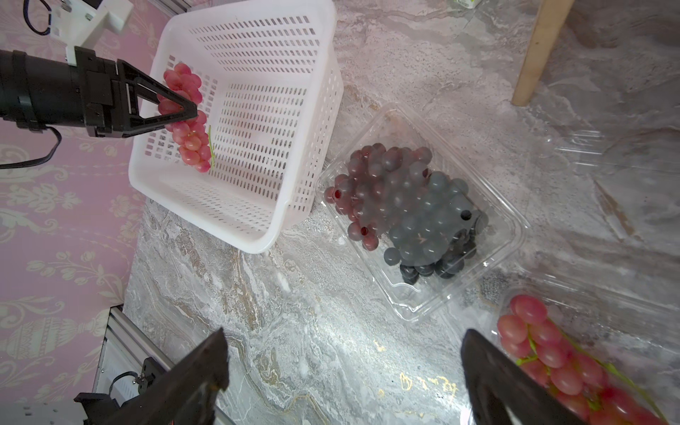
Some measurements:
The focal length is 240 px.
<question>left or right for the lidded container at (415, 305)</question>
<answer>right</answer>
<question>how far till the fingertips are even with the lidded container at (415, 305)
Use mm. Digits only.</question>
<answer>135</answer>
